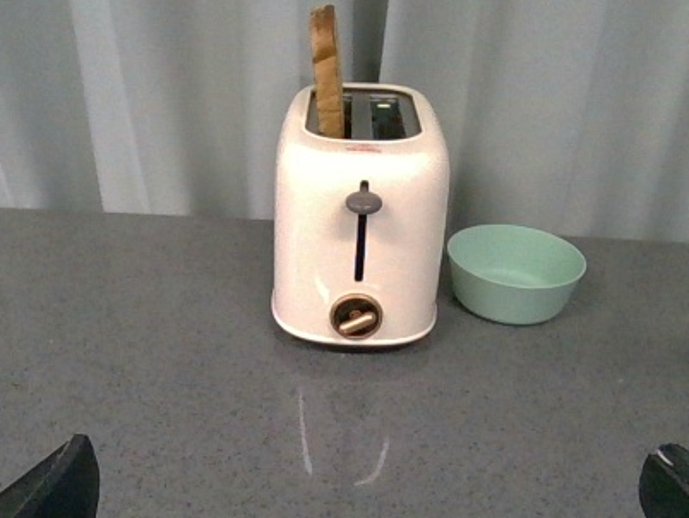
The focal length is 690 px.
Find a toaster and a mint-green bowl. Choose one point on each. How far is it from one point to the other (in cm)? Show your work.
Toaster: at (362, 198), depth ~ 46.0 cm
Mint-green bowl: at (537, 263), depth ~ 65.1 cm
Gap in the image plane ~ 18.6 cm
Depth gap = 65.1 - 46.0 = 19.1 cm
Distance = sqrt(gap in the image plane**2 + depth gap**2) = sqrt(18.6**2 + 19.1**2) = 26.7 cm
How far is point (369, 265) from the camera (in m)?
0.50
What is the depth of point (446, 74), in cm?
68.3
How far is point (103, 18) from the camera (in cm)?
64.8
